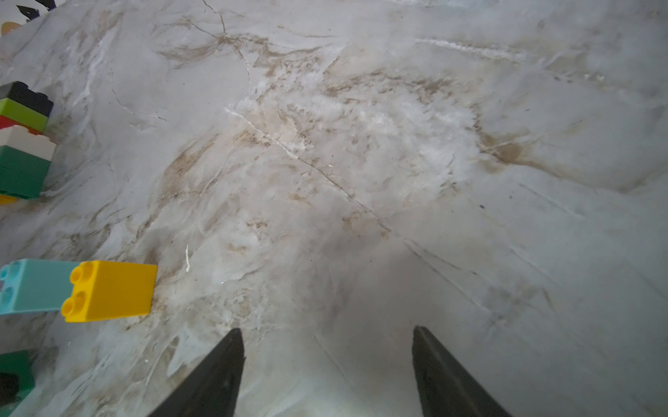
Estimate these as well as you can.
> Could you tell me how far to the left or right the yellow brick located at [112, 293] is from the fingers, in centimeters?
left by 13.2 cm
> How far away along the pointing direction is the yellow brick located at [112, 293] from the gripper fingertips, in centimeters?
4.1 cm
